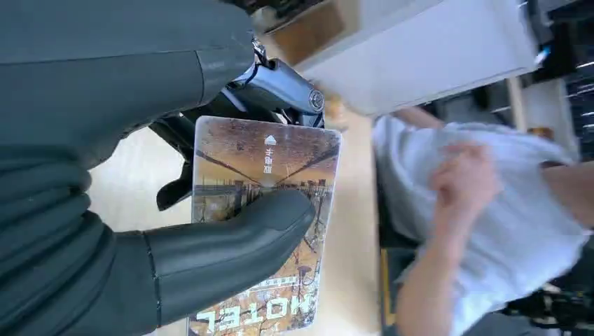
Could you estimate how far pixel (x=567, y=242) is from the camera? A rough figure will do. 52 centimeters.
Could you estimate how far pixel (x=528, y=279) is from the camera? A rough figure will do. 52 centimeters.
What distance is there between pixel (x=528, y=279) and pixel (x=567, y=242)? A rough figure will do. 9 centimeters.
